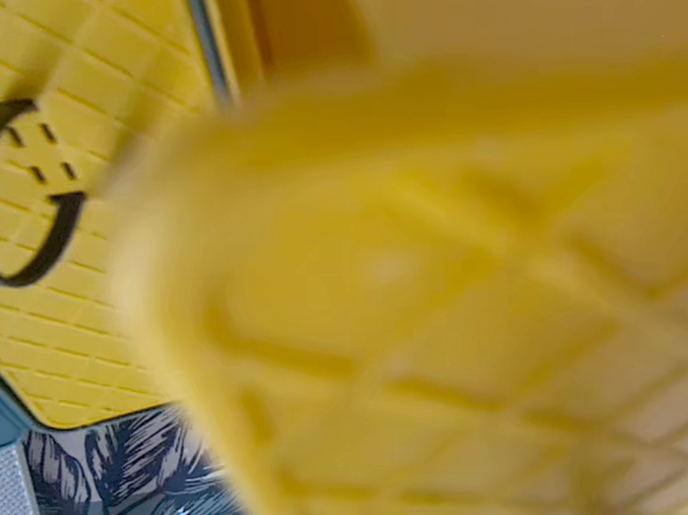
The distance between the lens and the point at column 7, row 209 is 164 mm.
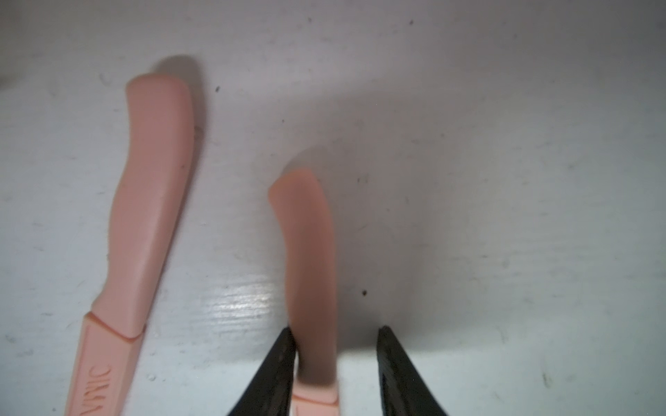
The distance between the lens and the point at column 461, row 36 is 70 mm.
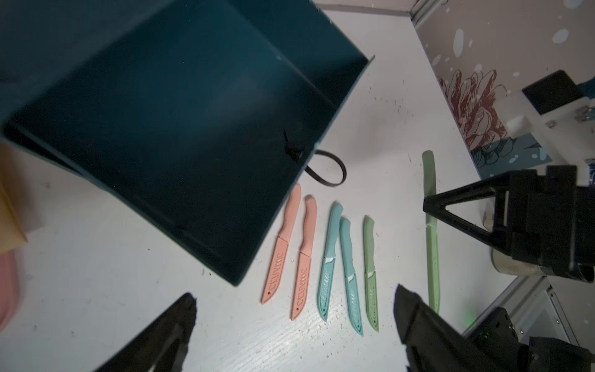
The distance between the lens and the point at column 86, row 206 is 250 mm.
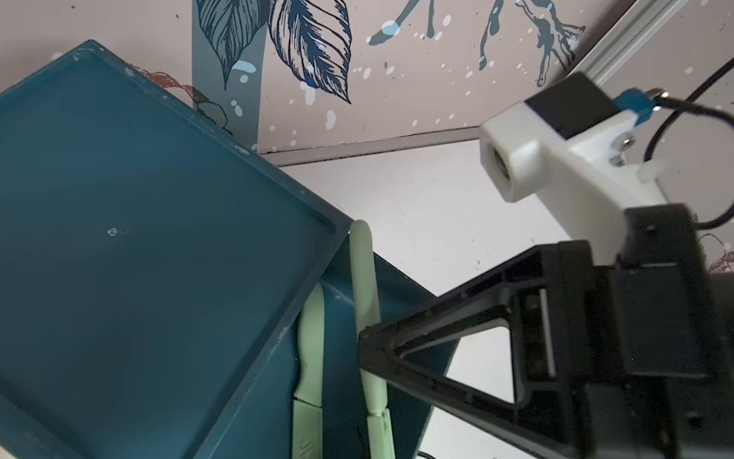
The distance between the lens and the point at column 81, row 264 is 171 mm.
